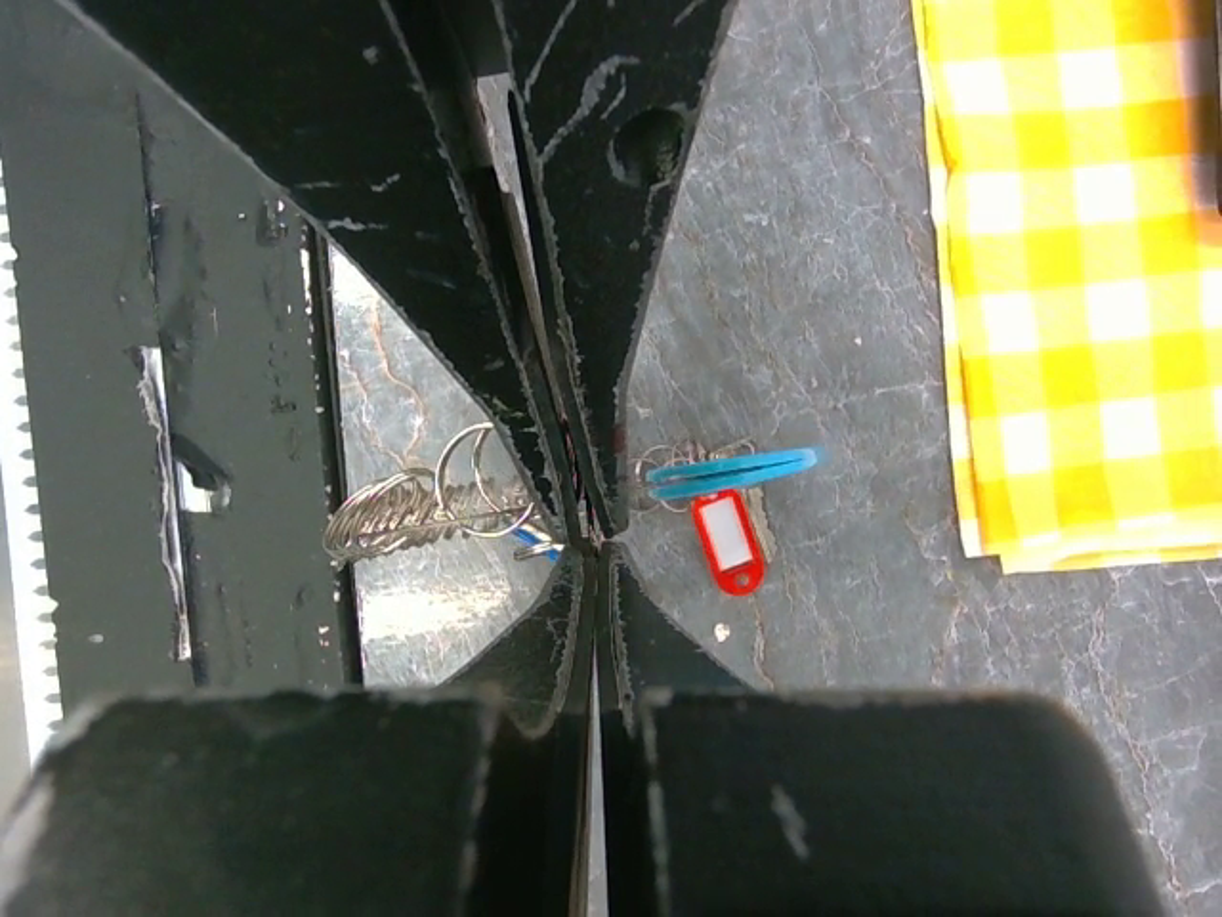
[INFO] the small red tag - width: 2.2cm
[INFO] the small red tag distance to camera: 30.2cm
